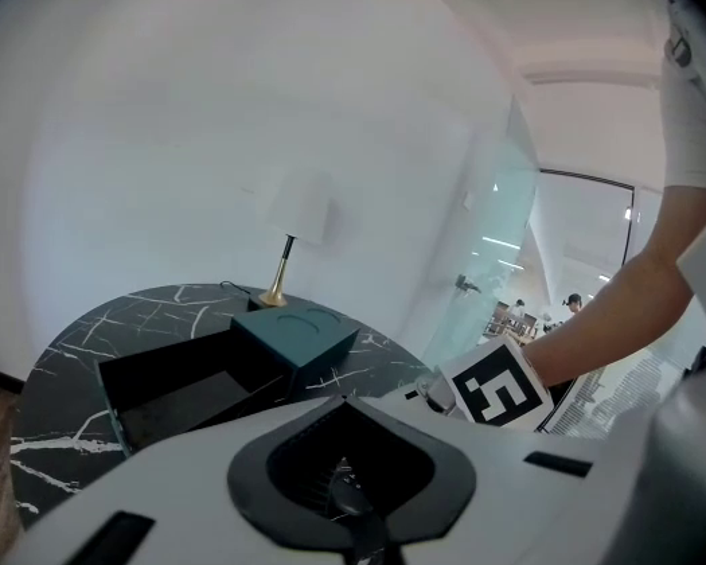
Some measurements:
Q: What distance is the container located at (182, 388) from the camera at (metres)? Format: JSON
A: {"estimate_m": 0.204}
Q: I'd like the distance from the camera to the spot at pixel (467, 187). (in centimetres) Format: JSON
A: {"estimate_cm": 100.8}
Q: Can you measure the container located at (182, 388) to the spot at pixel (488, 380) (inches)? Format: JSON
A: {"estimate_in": 13.9}
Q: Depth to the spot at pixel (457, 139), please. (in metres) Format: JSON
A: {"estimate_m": 0.870}
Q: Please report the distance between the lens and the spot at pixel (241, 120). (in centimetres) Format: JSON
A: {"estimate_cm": 45.8}
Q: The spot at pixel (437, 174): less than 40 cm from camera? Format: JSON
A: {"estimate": false}
